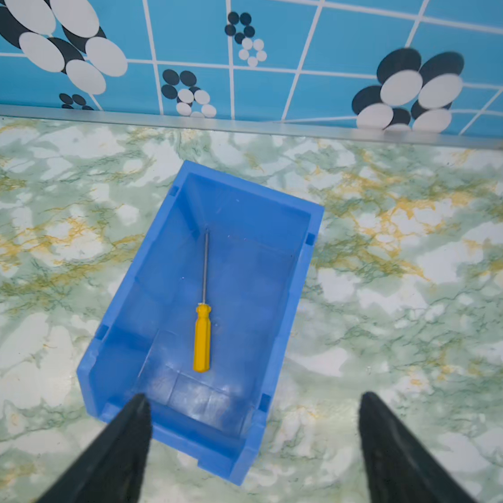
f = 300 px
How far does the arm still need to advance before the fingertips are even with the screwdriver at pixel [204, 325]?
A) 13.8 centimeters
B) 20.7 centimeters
B

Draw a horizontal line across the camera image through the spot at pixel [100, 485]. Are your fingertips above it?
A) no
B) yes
B

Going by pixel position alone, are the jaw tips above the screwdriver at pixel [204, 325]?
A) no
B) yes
A

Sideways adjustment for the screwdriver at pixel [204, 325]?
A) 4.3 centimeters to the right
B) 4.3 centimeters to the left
B

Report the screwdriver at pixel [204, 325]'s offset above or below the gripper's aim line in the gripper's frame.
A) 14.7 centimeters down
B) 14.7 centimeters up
A

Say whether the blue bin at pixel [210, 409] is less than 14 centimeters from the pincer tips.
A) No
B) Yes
A

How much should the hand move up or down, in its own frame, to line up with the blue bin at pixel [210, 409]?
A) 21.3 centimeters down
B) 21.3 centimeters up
A

